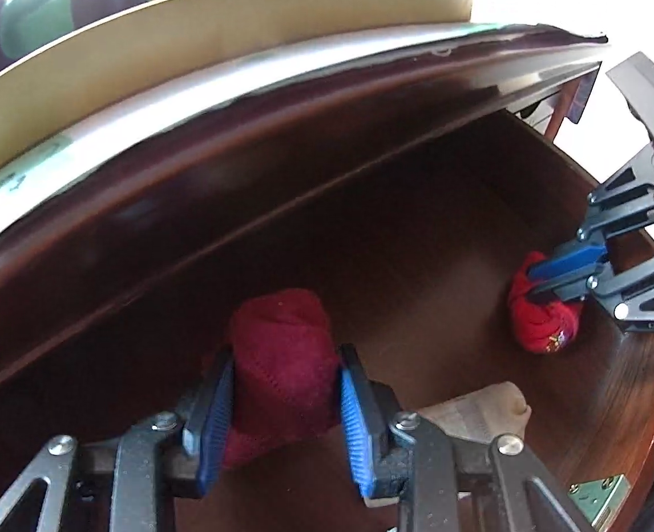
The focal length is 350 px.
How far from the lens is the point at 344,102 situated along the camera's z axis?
0.114 meters

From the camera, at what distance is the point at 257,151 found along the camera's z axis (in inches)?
4.14

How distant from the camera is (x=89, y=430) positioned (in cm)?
16.5

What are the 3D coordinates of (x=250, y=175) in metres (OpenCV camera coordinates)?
(-0.025, -0.030, 0.110)

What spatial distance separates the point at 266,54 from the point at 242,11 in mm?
20

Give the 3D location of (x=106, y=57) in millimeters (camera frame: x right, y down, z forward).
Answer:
(-71, -71, 83)

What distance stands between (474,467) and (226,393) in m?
0.073

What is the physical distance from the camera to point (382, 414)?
86 mm

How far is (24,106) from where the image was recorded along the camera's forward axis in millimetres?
74

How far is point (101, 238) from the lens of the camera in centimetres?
8.5

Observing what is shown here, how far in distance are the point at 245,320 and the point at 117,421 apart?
144 mm

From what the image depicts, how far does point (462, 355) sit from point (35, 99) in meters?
0.257

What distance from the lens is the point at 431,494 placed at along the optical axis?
5.7 cm

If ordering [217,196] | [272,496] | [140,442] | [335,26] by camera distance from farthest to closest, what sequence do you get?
1. [272,496]
2. [335,26]
3. [217,196]
4. [140,442]

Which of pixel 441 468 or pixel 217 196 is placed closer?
pixel 441 468

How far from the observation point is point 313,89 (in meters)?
0.106

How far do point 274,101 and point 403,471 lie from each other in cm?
10.8

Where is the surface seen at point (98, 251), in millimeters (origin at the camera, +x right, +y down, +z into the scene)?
(-67, -4, 87)

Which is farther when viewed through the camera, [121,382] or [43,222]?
[121,382]

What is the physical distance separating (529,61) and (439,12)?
0.092m

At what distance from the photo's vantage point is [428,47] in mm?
134

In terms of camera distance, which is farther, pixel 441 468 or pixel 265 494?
pixel 265 494

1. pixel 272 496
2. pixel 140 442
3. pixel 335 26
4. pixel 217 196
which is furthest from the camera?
pixel 272 496
